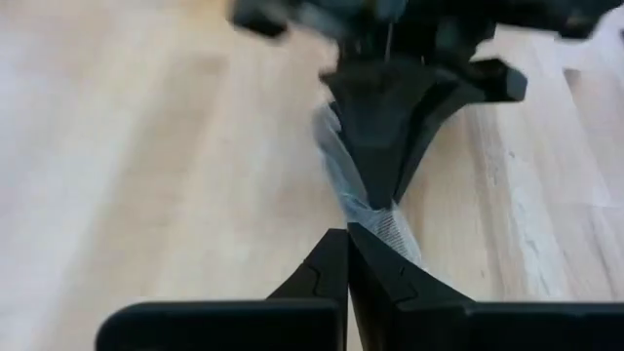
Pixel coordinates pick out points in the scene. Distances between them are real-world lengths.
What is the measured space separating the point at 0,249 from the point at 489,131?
0.296 metres

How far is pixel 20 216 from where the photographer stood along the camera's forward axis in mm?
166

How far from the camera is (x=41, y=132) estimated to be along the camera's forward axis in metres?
0.190

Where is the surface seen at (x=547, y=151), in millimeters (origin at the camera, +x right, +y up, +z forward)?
(161, 19, 217)

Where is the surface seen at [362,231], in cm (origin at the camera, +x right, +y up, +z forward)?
(1.5, -1.6, 9.8)

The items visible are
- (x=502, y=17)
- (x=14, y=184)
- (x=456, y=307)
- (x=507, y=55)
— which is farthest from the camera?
(x=507, y=55)

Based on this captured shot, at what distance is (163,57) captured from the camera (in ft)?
0.742

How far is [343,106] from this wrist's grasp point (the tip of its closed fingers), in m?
0.071

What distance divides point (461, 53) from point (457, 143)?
0.237 feet

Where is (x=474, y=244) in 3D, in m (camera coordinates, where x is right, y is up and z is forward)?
(0.092, -0.038, 0.181)

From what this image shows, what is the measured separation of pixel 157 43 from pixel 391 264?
0.240m

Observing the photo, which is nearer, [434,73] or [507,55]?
[434,73]

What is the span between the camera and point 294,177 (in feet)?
0.625

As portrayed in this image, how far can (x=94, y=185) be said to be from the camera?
0.581 feet

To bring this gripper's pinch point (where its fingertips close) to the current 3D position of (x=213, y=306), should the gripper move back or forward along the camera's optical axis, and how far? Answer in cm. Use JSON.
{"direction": "back", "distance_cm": 7.3}

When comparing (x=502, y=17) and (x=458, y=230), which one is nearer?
(x=502, y=17)

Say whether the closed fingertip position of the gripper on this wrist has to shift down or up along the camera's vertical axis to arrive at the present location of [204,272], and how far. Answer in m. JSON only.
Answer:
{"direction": "down", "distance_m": 0.029}

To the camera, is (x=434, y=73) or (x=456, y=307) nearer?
(x=456, y=307)

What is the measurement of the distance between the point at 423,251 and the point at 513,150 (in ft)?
0.338

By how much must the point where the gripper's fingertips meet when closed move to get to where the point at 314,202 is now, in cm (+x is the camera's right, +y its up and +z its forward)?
(-1.0, 0.5, 7.5)

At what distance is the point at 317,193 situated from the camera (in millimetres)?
187

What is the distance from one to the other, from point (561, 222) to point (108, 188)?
26.9 cm

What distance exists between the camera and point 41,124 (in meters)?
0.192

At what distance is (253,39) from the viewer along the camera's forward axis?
0.242 metres

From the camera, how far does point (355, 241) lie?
0.089 meters

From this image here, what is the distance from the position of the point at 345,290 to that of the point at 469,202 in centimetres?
15.7

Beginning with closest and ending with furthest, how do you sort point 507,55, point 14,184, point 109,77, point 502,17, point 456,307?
point 456,307, point 502,17, point 14,184, point 109,77, point 507,55
